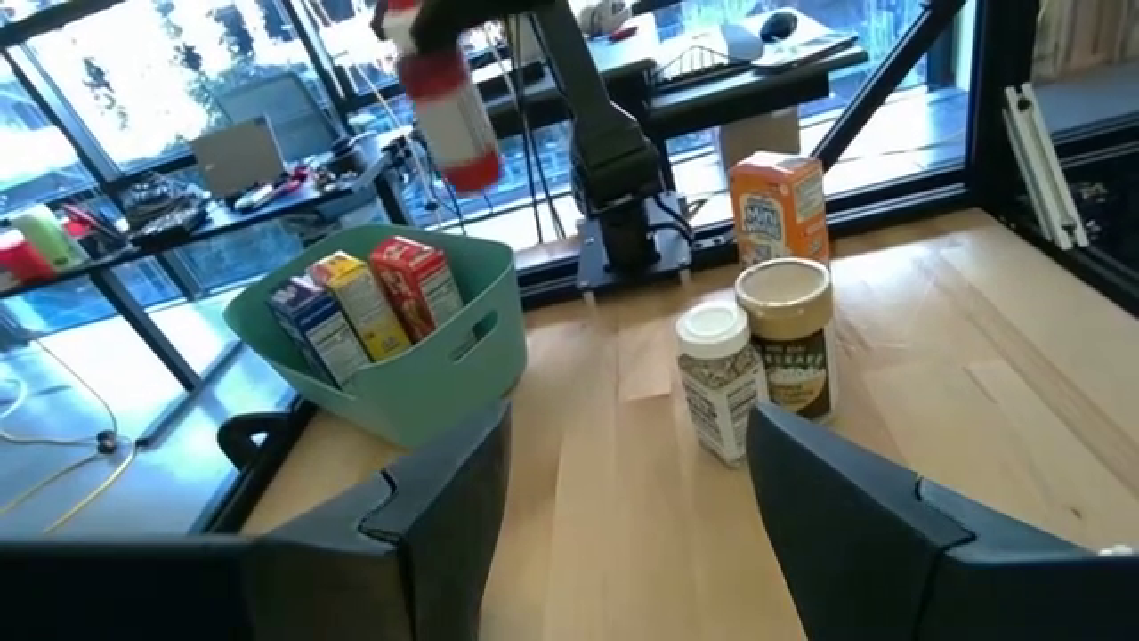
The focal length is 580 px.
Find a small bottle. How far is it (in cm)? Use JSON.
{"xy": [718, 362], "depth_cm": 35.3}
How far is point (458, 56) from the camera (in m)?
0.280
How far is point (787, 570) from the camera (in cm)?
9.0
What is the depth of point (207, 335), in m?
3.301
